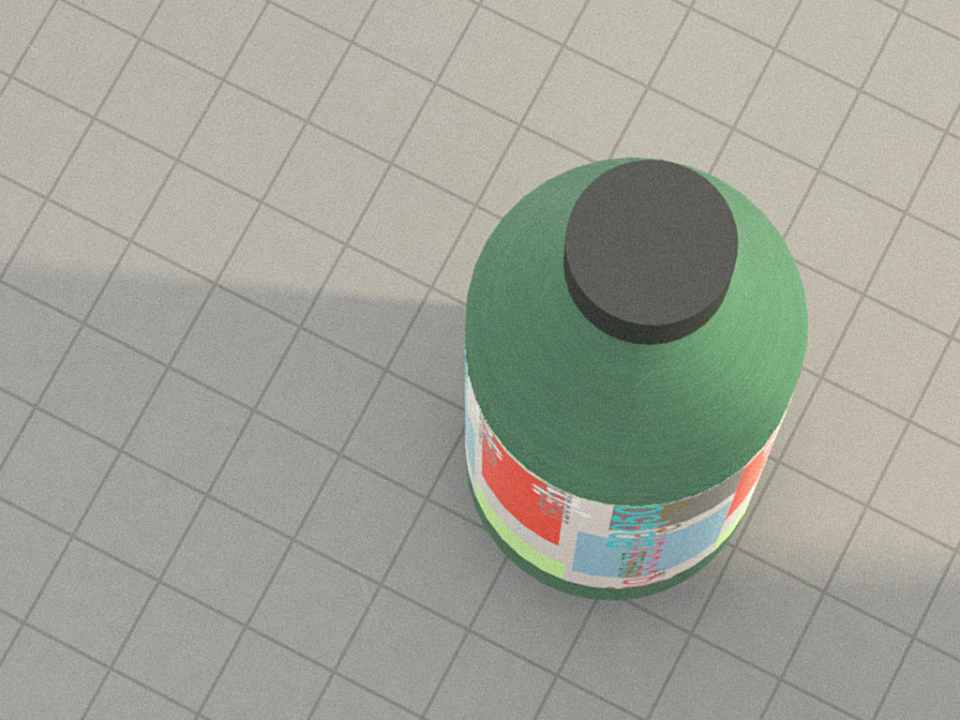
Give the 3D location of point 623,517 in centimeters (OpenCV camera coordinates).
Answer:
(2.8, 3.1, 60.3)

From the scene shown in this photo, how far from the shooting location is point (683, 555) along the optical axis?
2.150 ft

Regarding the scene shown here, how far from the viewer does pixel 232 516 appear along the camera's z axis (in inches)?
27.33

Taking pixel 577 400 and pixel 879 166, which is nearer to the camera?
pixel 577 400

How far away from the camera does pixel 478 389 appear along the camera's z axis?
58.7cm

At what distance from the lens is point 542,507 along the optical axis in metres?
0.62

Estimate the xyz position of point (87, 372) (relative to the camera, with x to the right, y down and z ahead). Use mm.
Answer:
(-89, 3, 703)

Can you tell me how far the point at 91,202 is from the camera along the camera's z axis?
713mm

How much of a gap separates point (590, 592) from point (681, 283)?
160 mm

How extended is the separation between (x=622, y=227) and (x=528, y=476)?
0.08 meters

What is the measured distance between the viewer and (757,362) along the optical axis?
570 mm

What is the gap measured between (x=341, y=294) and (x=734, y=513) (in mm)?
113

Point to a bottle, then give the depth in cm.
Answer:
[626, 373], 55.7 cm

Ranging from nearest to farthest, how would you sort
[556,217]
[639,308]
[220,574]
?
[639,308]
[556,217]
[220,574]

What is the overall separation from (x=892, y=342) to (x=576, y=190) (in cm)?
15.0

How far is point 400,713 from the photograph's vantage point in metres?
0.68

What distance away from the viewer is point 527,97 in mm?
720

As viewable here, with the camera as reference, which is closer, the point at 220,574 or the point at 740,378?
the point at 740,378
